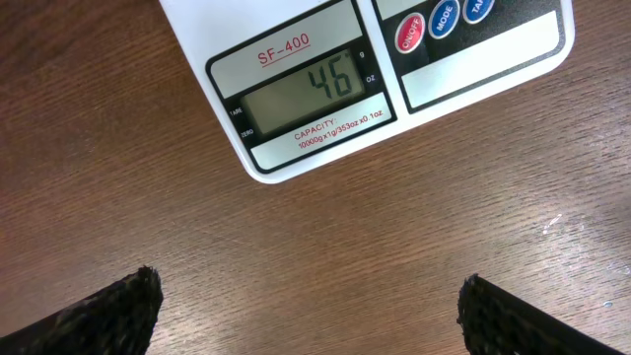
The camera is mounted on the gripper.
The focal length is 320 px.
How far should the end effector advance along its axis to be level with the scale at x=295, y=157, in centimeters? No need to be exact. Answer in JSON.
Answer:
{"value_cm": 7}
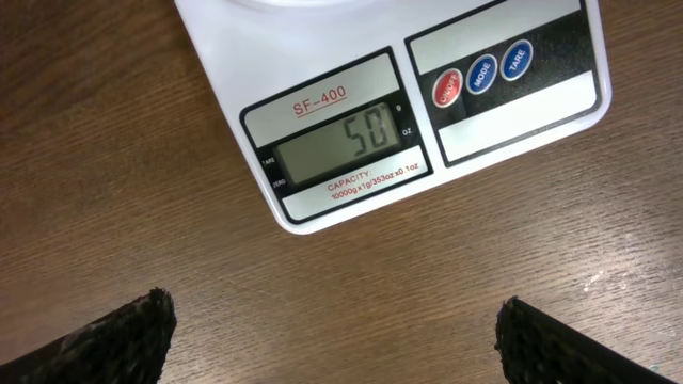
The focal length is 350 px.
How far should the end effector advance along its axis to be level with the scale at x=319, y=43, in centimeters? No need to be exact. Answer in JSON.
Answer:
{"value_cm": 8}
